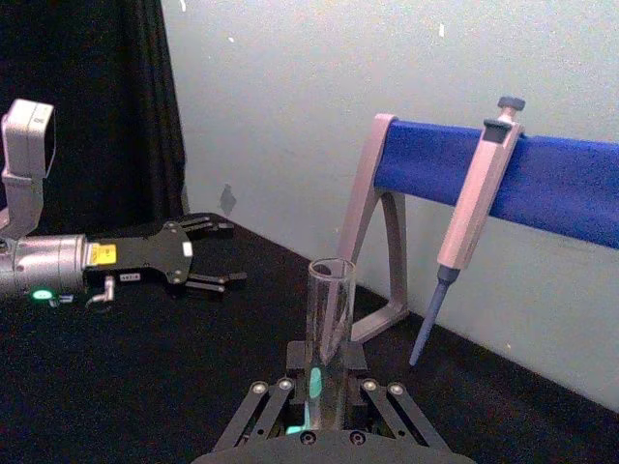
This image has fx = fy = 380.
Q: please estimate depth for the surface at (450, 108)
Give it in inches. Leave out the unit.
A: 17.5
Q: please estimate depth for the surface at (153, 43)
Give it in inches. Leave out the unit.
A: 34.2
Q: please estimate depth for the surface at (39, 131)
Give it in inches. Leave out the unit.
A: 9.9
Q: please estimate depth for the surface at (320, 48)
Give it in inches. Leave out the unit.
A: 22.3
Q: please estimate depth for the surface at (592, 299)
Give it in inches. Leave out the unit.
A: 15.0
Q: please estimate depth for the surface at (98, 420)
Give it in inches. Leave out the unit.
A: 13.9
